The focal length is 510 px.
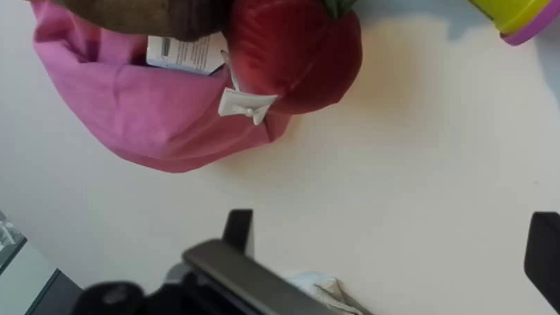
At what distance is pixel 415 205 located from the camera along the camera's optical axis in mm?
403

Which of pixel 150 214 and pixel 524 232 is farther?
pixel 150 214

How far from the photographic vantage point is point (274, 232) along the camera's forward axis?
1.550 ft

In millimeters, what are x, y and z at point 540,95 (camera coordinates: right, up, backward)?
(162, 39, -314)

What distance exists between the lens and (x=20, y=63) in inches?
16.20

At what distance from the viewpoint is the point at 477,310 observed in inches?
18.49

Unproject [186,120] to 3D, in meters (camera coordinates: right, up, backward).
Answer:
(-0.057, 0.023, -0.317)

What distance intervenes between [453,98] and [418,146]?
4.8 centimetres

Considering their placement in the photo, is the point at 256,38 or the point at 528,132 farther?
the point at 528,132

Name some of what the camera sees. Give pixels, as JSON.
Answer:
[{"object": "off-white cloth", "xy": [336, 297]}]

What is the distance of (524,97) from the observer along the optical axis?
1.041 feet

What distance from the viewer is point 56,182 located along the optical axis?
506 mm

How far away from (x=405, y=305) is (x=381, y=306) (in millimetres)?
25

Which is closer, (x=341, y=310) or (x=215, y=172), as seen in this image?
(x=215, y=172)

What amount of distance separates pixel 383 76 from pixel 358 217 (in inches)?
5.54

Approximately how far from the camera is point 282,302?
94 mm

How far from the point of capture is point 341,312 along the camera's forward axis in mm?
487

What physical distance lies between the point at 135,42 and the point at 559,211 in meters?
0.317
